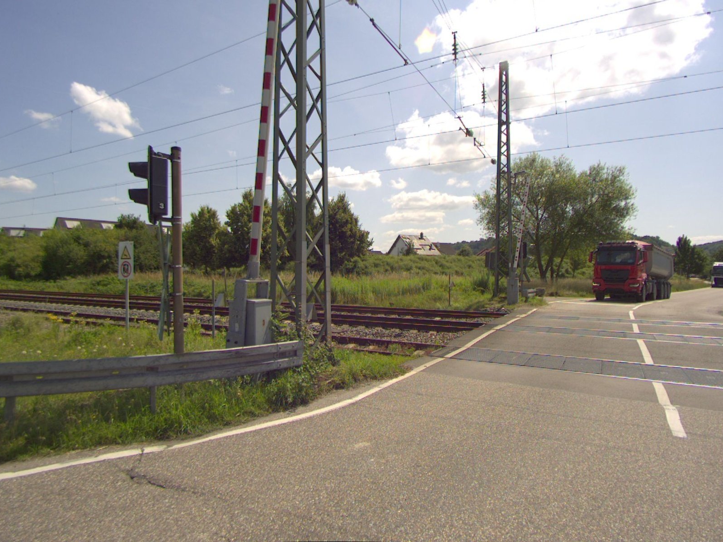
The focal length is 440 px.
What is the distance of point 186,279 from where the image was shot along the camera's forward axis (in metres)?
33.0

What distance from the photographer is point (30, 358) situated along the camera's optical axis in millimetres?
6926

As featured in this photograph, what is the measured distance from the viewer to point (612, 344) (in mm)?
10009

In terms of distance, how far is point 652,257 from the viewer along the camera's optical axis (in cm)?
2976

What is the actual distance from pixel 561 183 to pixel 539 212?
4.28 metres

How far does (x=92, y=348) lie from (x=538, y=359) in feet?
26.6

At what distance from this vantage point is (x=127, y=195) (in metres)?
4.55

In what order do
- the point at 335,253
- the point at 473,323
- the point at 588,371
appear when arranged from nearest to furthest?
the point at 588,371 < the point at 473,323 < the point at 335,253

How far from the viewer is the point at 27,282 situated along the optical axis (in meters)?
40.5

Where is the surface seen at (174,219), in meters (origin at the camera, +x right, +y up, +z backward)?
(-2.10, 0.56, -4.90)

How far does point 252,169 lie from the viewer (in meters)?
5.61

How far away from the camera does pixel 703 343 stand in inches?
397

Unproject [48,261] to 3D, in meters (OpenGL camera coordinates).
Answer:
(-33.30, 1.00, -45.55)

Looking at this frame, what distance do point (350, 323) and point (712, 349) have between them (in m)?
9.14

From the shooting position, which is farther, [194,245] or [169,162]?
[194,245]

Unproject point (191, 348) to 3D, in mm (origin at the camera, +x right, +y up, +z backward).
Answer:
(-2718, -1188, -6961)

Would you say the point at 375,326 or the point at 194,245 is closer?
the point at 375,326

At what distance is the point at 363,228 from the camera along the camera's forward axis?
4797 centimetres

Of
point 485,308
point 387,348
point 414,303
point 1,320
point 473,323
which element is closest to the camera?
point 387,348

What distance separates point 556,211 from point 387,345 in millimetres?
35910

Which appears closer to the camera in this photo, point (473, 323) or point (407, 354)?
point (407, 354)

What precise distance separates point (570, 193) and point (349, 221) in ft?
68.7

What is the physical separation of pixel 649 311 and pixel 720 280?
7366 cm
